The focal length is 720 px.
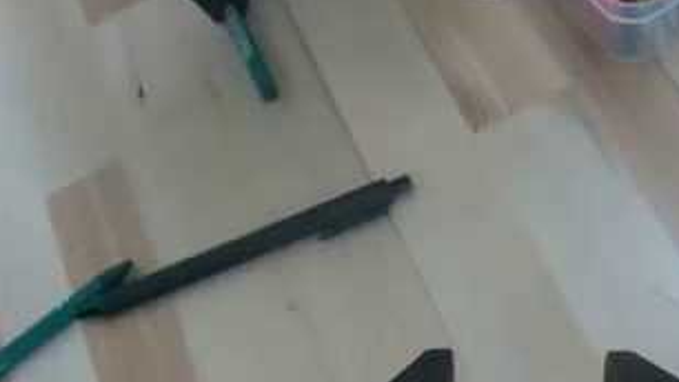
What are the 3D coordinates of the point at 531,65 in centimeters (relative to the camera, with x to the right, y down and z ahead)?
(7.9, -5.1, 29.3)

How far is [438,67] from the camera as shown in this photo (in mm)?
306

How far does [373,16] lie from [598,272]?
15.0 cm

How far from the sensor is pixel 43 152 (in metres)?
0.354

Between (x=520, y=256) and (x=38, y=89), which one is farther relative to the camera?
(x=38, y=89)

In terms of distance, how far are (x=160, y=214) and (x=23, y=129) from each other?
0.089m

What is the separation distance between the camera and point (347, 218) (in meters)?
0.291

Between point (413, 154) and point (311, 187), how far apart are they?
0.144ft

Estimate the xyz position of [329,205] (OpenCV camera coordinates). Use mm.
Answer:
(-3, 6, 294)

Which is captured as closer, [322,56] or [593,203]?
[593,203]

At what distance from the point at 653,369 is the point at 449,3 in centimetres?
24.9

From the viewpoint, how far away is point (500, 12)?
0.307 m

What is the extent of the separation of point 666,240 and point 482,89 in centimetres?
9.7

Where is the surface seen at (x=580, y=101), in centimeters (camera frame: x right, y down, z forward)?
(9.6, -3.6, 28.0)

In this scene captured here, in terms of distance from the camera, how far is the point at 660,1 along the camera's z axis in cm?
24.0

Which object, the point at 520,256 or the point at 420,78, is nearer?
the point at 520,256

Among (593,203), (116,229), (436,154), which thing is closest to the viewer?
(593,203)

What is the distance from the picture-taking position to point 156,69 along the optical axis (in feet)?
1.156

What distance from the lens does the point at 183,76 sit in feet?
1.135

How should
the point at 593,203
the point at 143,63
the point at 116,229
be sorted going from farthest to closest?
the point at 143,63, the point at 116,229, the point at 593,203

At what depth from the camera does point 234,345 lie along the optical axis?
0.287 m

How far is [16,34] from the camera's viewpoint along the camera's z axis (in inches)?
15.26

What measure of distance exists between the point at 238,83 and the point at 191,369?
0.126m
